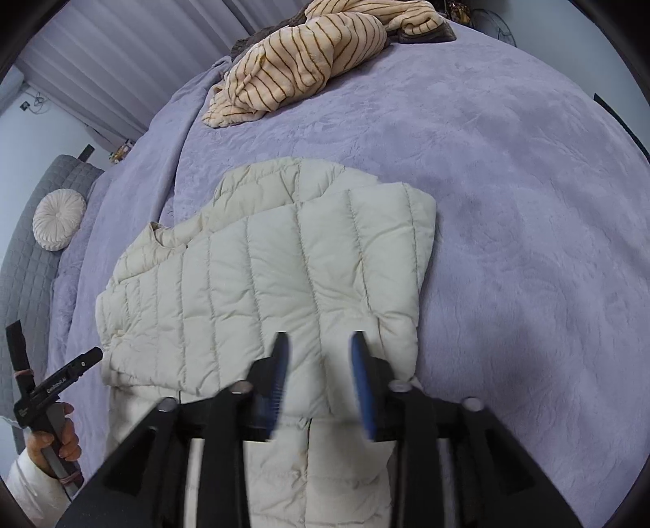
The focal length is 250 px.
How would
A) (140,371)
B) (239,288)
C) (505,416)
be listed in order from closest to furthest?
(505,416), (239,288), (140,371)

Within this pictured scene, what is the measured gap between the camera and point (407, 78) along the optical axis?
0.804 feet

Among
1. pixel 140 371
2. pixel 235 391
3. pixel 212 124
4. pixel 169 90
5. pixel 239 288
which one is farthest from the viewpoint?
pixel 169 90

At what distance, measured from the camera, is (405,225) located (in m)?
0.16

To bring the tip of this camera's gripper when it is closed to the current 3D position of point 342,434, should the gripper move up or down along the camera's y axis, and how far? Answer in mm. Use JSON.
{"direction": "down", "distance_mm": 62}

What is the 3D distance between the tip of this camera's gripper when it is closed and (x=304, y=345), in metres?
0.05

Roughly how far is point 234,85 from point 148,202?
0.938ft

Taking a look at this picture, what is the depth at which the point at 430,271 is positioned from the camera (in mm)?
159

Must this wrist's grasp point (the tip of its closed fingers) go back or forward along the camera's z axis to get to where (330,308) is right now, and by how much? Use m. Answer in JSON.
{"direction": "forward", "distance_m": 0.046}

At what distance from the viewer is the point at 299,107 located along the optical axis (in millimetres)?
327

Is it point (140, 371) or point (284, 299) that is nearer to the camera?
point (284, 299)

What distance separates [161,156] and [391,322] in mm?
677

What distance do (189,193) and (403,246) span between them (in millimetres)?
346

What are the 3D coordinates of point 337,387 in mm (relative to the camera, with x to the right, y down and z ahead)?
(12, 71, 149)

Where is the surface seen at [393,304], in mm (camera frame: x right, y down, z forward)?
(46, 17, 149)

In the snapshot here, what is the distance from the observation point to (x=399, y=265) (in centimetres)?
15.5

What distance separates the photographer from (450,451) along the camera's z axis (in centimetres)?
6.0

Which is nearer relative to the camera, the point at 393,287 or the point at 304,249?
the point at 393,287

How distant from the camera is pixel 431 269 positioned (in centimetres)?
15.9

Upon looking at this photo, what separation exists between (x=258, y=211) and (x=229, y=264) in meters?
0.06

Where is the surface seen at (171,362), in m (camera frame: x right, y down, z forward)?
(-0.144, 0.083, 0.204)

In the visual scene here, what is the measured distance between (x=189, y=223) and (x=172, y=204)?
0.501 feet

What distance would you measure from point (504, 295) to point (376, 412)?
120 millimetres

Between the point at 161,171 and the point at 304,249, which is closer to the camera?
the point at 304,249

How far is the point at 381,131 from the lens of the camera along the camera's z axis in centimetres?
22.4

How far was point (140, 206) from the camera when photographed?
1.396ft

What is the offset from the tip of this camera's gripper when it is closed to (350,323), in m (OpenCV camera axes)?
(0.020, -0.005, 0.035)
